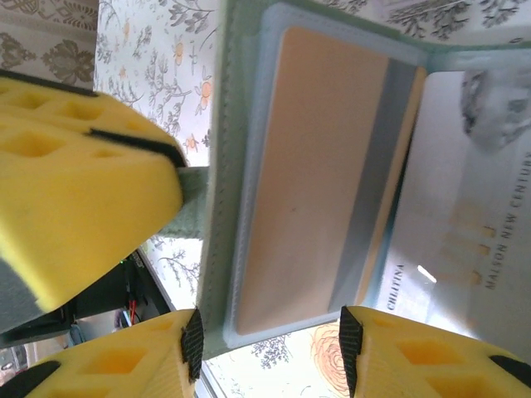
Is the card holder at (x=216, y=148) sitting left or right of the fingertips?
Left.
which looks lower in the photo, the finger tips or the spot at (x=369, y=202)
The finger tips.
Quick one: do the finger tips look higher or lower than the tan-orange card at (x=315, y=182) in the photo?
Lower.
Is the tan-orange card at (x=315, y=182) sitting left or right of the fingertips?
Right.
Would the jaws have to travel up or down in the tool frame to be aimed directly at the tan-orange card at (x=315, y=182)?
Up.
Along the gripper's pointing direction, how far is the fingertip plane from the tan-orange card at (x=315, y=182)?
0.8 centimetres.
